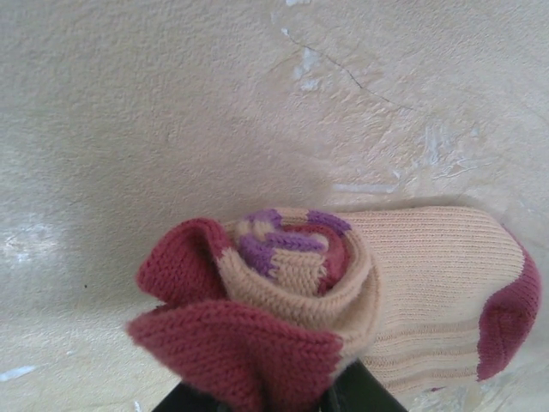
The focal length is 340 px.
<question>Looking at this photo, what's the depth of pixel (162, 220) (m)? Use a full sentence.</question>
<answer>The camera is separated from pixel (162, 220) by 0.092m.</answer>
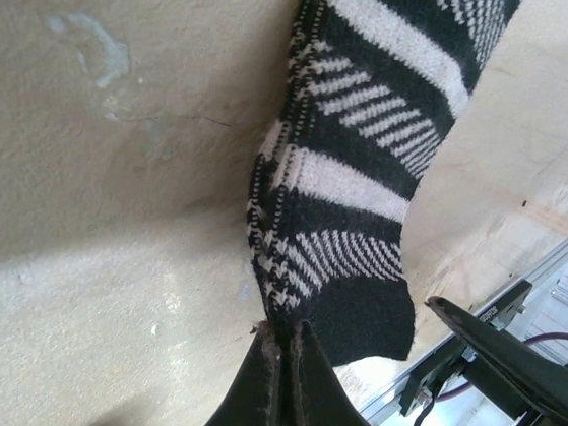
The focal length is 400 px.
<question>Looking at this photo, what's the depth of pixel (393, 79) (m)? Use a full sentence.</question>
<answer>The camera is separated from pixel (393, 79) by 0.105m.</answer>
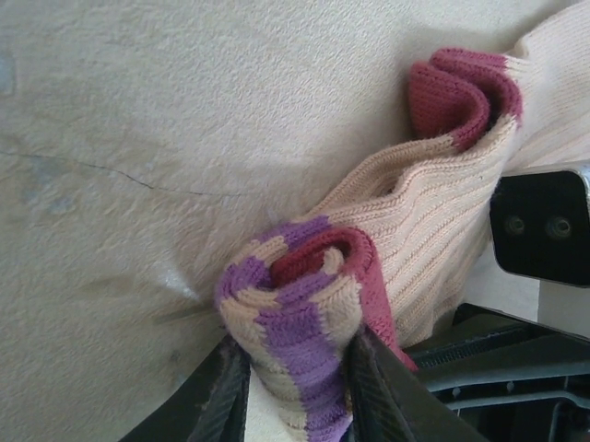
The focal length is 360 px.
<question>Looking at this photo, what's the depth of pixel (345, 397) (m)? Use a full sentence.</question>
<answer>The camera is separated from pixel (345, 397) by 0.086m.</answer>
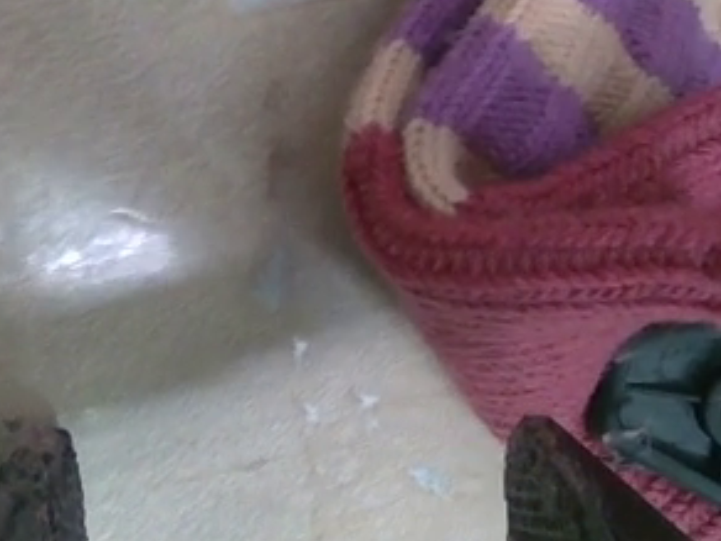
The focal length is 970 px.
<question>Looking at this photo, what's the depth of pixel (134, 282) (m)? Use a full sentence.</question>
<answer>The camera is separated from pixel (134, 282) by 0.094m.</answer>
